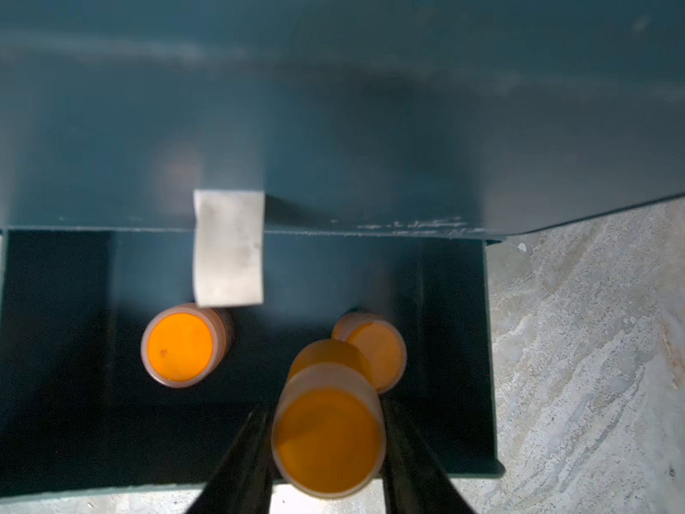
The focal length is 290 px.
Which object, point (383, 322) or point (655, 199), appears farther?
point (383, 322)

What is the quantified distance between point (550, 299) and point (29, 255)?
14.07 inches

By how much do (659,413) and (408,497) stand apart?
36.3 cm

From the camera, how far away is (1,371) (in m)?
0.092

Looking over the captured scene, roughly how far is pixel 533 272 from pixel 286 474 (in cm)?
28.1

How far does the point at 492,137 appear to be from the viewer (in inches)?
1.85

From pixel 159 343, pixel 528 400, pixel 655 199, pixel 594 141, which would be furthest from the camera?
pixel 528 400

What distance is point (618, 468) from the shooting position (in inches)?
10.75

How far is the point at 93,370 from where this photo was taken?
143 millimetres

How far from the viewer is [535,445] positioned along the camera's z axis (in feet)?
0.856

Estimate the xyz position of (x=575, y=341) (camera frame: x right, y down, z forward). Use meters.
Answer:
(0.210, 0.072, 0.278)

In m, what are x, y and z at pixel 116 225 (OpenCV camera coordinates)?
(-0.067, -0.009, 0.080)

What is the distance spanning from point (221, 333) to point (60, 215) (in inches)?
3.16

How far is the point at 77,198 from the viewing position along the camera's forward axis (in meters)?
0.062

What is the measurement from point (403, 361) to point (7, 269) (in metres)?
0.161

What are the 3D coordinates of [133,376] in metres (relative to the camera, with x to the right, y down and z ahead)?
(-0.121, 0.064, 0.158)

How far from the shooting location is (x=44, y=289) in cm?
10.9

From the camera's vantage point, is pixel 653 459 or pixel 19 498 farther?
pixel 653 459

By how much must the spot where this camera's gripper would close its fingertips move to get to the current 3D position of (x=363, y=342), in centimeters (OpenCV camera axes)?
(1.6, -1.2, 4.5)

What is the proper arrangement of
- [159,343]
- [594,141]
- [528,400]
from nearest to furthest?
[594,141] → [159,343] → [528,400]

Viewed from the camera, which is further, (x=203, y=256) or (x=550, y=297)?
(x=550, y=297)

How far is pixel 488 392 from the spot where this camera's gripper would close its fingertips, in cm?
7.1

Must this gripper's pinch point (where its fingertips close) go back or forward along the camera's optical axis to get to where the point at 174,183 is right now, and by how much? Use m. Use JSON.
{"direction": "back", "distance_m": 0.039}

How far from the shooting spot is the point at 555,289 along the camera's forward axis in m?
0.280

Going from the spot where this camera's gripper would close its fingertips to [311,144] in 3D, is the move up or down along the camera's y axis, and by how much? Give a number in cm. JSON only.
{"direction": "up", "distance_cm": 6.7}

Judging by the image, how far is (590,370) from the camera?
278 mm

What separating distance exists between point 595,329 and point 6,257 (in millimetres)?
404
